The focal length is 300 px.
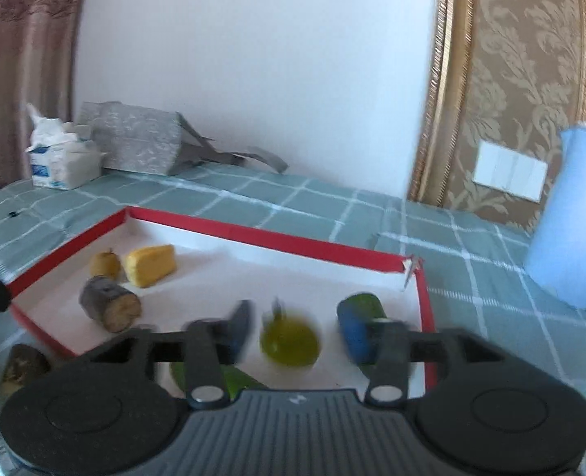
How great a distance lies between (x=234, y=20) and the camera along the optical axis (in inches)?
25.16

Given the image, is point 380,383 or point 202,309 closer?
point 380,383

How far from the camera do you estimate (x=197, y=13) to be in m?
0.653

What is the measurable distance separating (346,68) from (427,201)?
354 millimetres

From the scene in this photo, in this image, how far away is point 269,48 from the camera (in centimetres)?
65.1

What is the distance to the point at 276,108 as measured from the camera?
709mm

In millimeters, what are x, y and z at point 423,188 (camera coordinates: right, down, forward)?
(269, -101, 581)

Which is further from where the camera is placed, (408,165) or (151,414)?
(408,165)

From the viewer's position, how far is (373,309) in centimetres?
20.3

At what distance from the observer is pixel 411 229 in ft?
1.397

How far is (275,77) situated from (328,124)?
0.584 ft

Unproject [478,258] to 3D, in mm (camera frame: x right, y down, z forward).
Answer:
(255, 29, 364)

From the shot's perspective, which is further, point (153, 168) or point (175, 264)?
point (153, 168)

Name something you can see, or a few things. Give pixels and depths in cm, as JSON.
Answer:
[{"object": "green tomato", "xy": [291, 341], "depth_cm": 14.4}, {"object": "red tray", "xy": [265, 235], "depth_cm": 29.5}]

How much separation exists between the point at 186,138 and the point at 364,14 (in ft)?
1.615

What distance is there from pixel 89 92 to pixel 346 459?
1.280 metres

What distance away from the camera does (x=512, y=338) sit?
225 millimetres

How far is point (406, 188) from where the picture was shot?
60.1 centimetres
